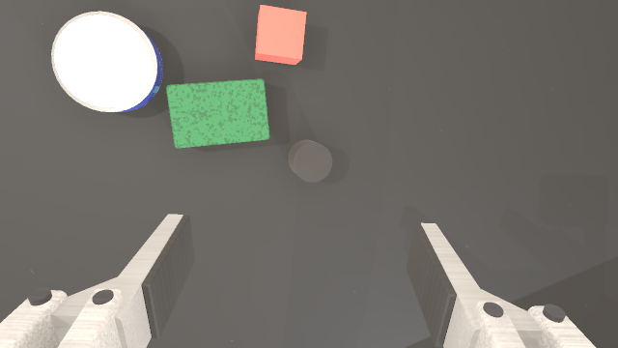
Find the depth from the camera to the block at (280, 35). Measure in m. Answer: Estimated at 0.331 m.
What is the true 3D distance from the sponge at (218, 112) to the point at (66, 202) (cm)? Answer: Roughly 17.9 cm.
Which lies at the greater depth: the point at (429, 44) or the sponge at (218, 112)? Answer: The point at (429, 44).
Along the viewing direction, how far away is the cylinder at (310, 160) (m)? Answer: Depth: 0.359 m.
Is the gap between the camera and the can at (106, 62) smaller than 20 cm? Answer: nope
